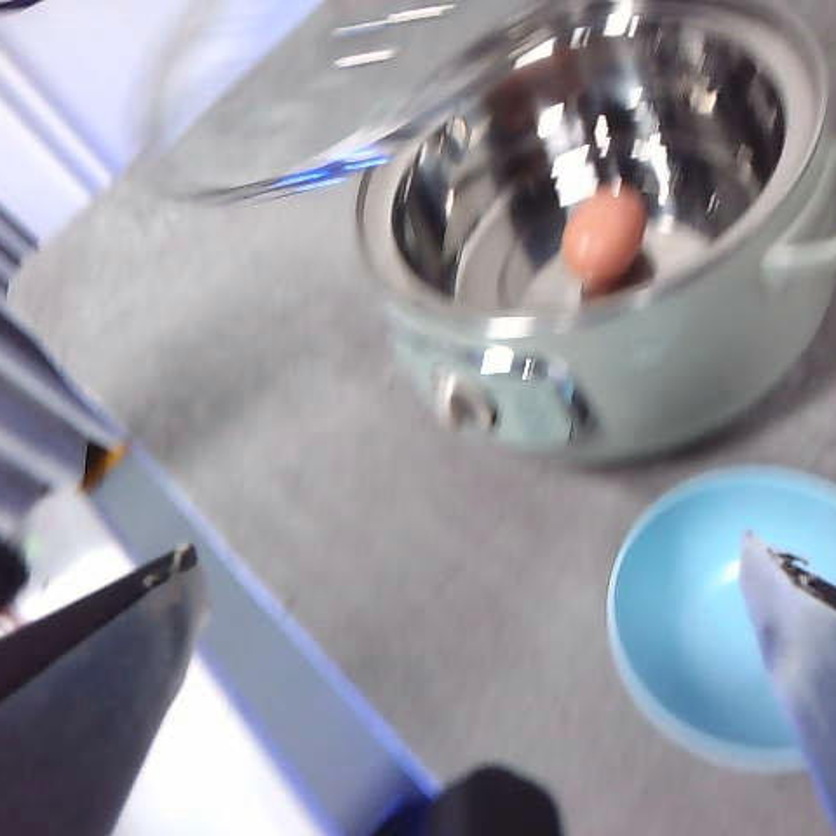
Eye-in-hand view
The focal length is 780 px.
Does the brown egg at pixel (603, 230) lie within pixel columns 0 to width / 2? no
If the brown egg at pixel (603, 230) were dragged vertically to the bottom of the photo, would the bottom-right quarter contain it? yes
